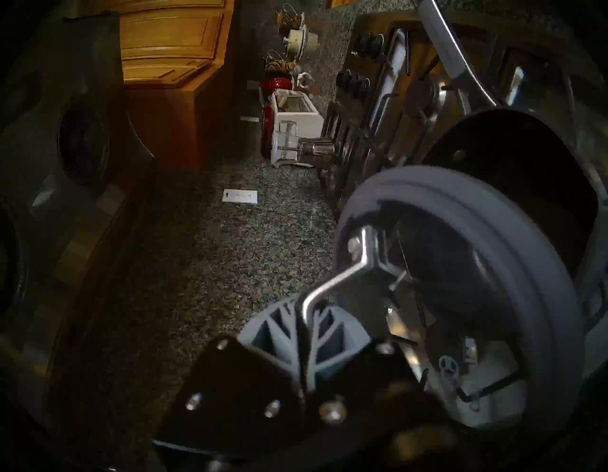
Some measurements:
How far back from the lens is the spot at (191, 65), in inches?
35.6 inches, roughly.
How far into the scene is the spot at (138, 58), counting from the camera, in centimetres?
102.8 centimetres or so.
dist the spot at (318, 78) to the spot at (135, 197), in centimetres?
Around 90.5 centimetres.
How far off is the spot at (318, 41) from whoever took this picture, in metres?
Roughly 1.000 metres.
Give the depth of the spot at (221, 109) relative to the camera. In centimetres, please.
That's 117.1 centimetres.
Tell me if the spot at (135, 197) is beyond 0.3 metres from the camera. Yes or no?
Yes.
